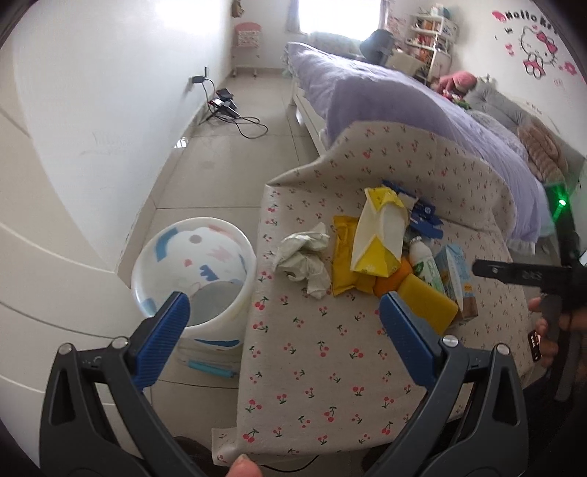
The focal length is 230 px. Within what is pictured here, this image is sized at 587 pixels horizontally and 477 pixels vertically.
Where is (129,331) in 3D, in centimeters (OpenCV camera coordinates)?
(-33.8, 22.2, 37.2)

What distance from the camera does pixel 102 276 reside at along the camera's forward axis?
12.34 inches

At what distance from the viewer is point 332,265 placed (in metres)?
0.30

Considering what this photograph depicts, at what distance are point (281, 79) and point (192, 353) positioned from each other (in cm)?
277.0

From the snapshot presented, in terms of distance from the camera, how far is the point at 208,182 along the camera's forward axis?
883 millimetres

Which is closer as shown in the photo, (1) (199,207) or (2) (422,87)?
(1) (199,207)

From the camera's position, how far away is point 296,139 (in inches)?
46.90

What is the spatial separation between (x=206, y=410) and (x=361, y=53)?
2.92 m

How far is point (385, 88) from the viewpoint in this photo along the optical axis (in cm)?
31.0

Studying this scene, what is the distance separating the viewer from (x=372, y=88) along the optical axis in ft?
1.04

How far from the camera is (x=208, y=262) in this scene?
16.18 inches

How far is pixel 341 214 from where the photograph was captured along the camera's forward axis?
0.36 metres

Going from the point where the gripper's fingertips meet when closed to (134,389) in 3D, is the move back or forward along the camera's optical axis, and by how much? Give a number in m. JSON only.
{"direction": "back", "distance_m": 0.090}

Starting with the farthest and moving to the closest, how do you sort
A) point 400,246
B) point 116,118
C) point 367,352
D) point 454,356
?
point 116,118, point 400,246, point 367,352, point 454,356

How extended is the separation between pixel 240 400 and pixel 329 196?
0.34m

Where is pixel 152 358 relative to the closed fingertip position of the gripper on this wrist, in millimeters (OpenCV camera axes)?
(-48, 12, -68)

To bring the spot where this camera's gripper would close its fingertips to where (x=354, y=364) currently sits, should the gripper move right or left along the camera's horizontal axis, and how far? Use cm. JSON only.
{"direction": "right", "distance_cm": 8.0}

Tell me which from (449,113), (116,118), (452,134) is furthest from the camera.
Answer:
(449,113)

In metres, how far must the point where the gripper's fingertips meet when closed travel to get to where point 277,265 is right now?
0.13

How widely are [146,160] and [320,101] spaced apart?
62.8 cm

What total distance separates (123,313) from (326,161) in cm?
50.1

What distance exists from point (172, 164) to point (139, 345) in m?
1.01

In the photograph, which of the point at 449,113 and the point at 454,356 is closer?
the point at 454,356

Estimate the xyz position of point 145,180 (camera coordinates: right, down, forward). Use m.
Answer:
(-0.488, -0.177, 0.675)

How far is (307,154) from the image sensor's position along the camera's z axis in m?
1.09

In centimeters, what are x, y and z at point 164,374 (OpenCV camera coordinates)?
(-29.2, 35.2, 41.3)

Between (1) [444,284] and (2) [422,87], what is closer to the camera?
(1) [444,284]
